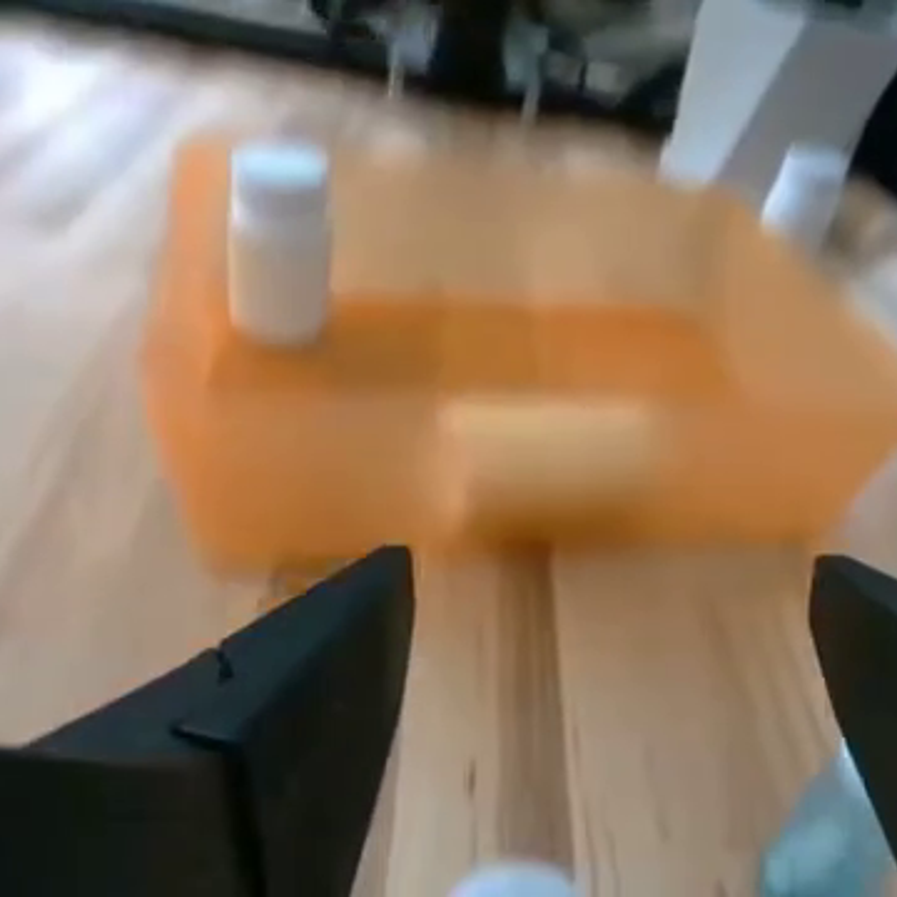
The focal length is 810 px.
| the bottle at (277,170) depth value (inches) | 12 |
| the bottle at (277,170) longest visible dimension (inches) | 3 |
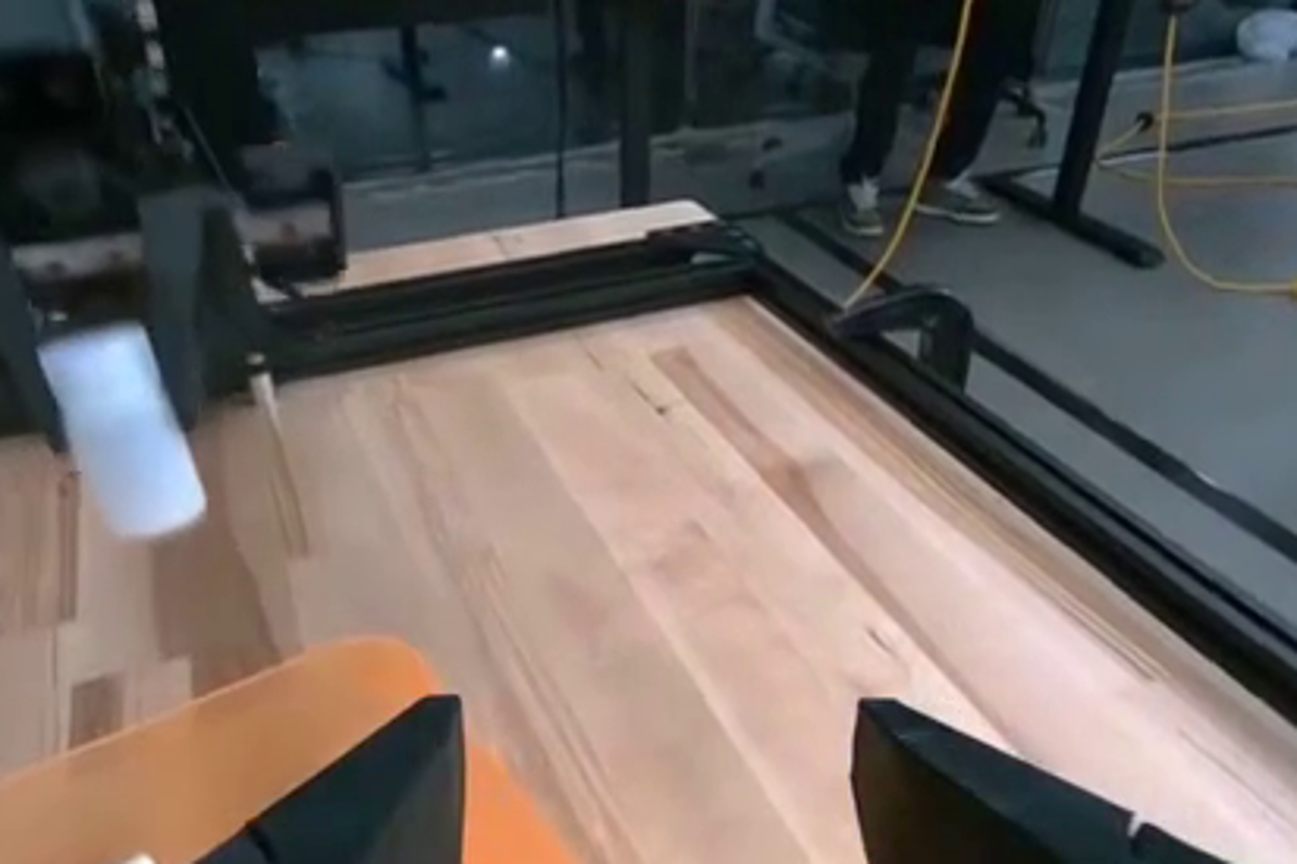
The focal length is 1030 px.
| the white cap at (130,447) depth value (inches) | 12 |
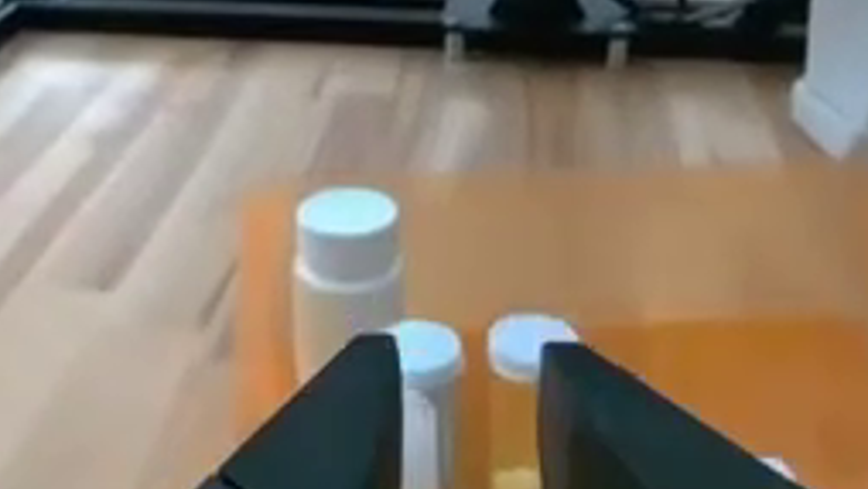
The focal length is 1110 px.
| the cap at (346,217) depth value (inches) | 15 |
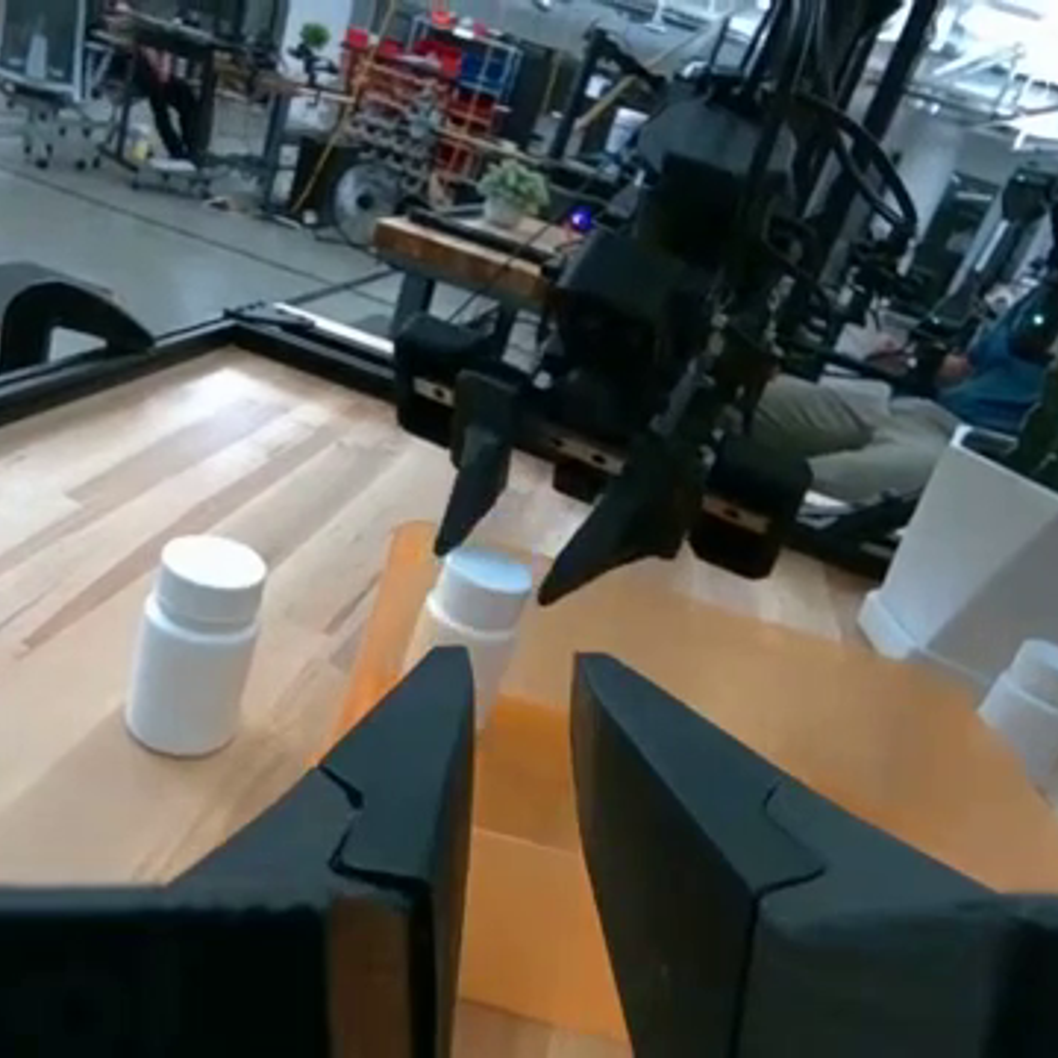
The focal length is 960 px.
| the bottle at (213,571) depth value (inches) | 12 |
